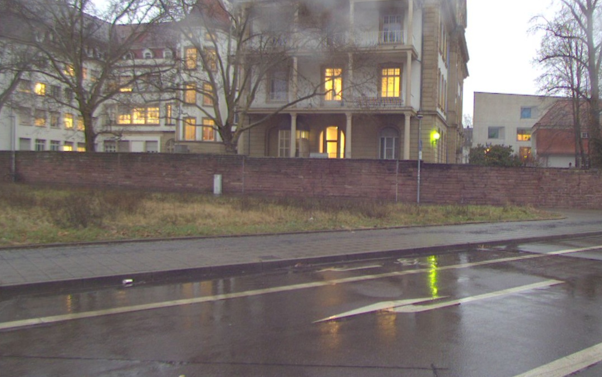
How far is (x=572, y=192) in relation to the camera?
30340mm

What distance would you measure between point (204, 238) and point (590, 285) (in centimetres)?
765

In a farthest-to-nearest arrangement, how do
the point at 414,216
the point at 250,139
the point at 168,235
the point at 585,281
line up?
1. the point at 250,139
2. the point at 414,216
3. the point at 168,235
4. the point at 585,281

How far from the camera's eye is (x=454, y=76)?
5233cm

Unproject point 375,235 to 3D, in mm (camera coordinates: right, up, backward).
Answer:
(1903, -1129, -13945)

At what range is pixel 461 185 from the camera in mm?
29953

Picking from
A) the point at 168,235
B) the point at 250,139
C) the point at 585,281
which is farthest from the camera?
the point at 250,139

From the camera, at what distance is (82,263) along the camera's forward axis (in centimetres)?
906

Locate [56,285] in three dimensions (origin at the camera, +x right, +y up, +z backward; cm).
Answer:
(-335, -129, -791)

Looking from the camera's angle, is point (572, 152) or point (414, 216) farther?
point (572, 152)

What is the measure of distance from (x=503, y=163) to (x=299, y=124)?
701 inches

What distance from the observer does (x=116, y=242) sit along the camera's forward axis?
11.2 meters

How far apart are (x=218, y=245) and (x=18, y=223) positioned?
14.2 ft

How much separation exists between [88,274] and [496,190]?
84.4 ft

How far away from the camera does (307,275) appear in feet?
29.5

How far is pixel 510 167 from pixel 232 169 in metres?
16.1

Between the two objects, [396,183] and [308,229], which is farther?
[396,183]

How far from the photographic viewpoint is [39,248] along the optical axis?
10.2 m

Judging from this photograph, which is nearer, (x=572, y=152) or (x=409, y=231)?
(x=409, y=231)

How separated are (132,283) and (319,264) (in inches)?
138

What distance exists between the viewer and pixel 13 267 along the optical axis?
28.3 ft

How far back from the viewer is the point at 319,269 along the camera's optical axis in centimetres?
966

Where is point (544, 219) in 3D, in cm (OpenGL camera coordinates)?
(918, -111, -2015)
